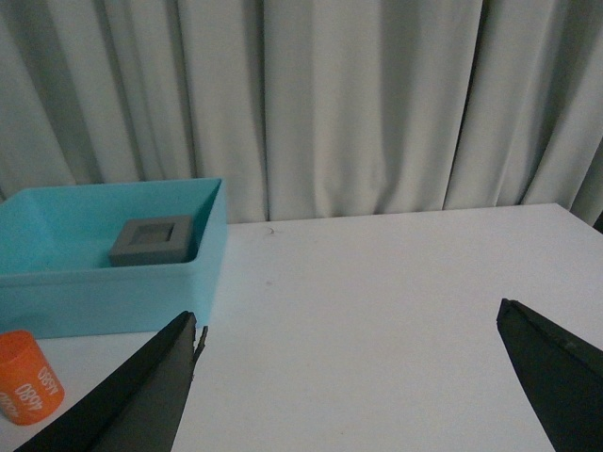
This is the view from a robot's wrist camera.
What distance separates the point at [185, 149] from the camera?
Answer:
593 mm
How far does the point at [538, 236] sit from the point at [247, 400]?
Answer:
530 mm
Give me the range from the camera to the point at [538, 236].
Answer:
614 mm
